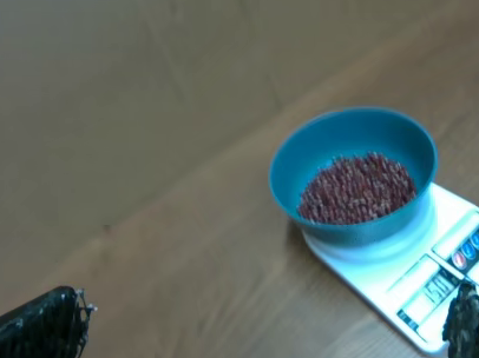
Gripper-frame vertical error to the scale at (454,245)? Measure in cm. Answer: The up/down offset of the scale at (454,245) from the tool axis, in gripper coordinates, is 15.9 cm down.
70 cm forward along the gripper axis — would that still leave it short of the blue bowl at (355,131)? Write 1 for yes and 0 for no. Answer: 0
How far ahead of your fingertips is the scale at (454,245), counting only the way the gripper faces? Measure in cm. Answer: The approach depth from the fingertips to the scale at (454,245) is about 23.9 cm.
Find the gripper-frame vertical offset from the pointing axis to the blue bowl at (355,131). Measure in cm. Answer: The up/down move of the end effector in its own frame that lines it up with the blue bowl at (355,131) is 8.2 cm down.
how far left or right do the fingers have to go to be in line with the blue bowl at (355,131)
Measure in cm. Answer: In the left-right direction, the blue bowl at (355,131) is displaced from the claw by 10.1 cm to the right.
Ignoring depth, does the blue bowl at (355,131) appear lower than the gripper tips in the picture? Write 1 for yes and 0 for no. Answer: 0.
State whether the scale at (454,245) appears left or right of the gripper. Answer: To grasp the scale at (454,245), the jaws have to slide right.
